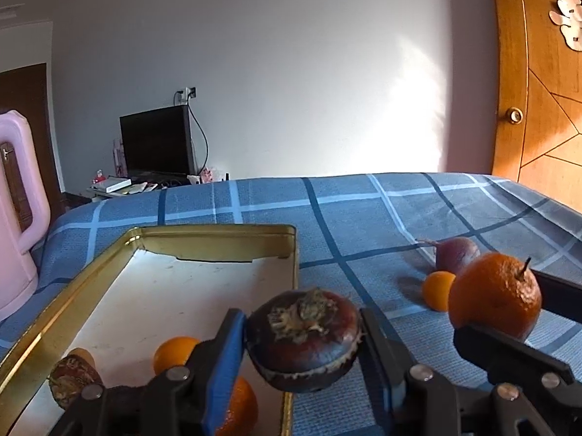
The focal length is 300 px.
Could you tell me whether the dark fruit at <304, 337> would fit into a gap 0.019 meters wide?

no

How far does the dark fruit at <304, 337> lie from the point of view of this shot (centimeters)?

I'd estimate 9.2 centimeters.

